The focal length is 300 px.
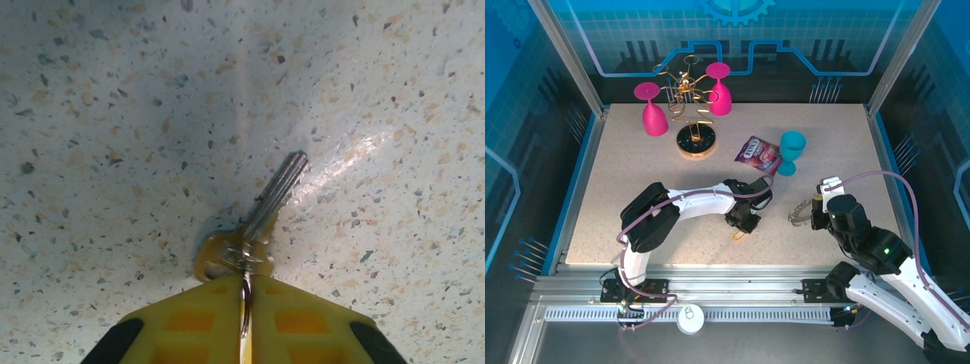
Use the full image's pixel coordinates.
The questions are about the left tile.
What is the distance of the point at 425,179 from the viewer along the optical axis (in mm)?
95

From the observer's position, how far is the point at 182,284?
100 mm

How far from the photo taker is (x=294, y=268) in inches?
4.01

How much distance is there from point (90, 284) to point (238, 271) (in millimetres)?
49

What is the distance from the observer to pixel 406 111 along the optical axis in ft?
0.285

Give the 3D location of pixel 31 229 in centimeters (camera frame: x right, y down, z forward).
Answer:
(-6.4, 1.4, 8.8)

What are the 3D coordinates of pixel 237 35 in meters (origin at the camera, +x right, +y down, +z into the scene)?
(-0.001, -0.038, 0.076)

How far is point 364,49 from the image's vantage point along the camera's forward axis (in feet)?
0.263

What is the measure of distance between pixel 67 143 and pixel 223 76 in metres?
0.047

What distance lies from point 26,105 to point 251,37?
0.203 feet

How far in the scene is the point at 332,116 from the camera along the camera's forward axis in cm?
8.5

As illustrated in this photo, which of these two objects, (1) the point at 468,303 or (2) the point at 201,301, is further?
(1) the point at 468,303

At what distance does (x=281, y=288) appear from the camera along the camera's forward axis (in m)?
0.080

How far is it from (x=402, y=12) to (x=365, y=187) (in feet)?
0.163

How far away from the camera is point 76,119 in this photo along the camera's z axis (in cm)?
7.9

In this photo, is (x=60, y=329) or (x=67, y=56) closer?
(x=67, y=56)

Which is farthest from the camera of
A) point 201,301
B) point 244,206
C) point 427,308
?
point 427,308
